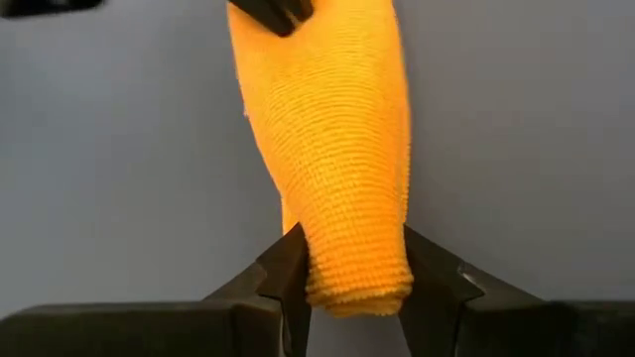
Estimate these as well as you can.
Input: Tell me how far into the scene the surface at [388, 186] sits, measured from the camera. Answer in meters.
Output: 0.094 m
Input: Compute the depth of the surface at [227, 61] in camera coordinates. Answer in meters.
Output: 0.173 m
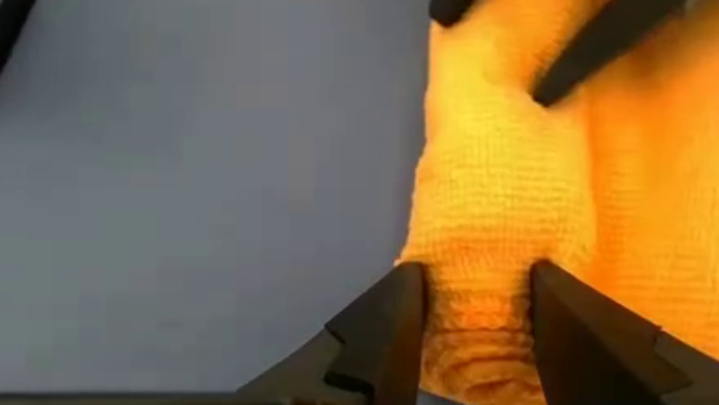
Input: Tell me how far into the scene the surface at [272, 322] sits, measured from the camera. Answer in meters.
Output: 0.112 m
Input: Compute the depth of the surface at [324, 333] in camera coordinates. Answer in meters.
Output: 0.073 m
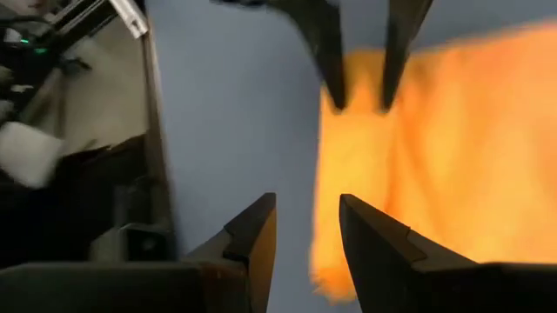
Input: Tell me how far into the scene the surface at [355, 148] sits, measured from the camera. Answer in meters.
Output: 0.189 m
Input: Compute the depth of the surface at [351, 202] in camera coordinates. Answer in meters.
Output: 0.096 m
